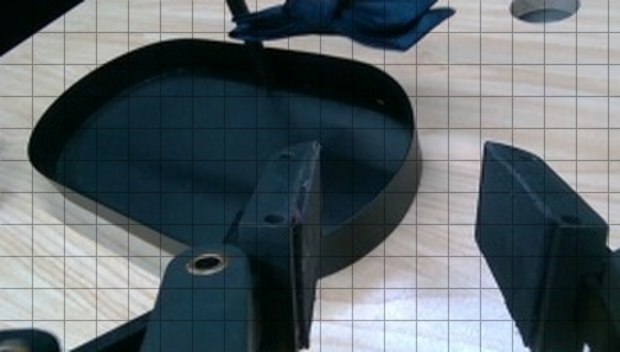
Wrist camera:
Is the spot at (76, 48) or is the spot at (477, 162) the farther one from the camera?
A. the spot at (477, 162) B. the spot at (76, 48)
B
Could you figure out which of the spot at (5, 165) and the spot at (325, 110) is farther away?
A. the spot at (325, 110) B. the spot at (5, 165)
B
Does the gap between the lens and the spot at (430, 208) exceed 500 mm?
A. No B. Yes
A
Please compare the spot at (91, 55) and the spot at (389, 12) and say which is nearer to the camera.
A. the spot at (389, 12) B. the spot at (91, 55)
A
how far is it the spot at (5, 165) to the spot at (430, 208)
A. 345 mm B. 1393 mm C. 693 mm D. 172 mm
A
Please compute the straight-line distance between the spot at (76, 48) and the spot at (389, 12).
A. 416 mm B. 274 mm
A
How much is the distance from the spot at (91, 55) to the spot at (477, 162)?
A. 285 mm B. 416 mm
B
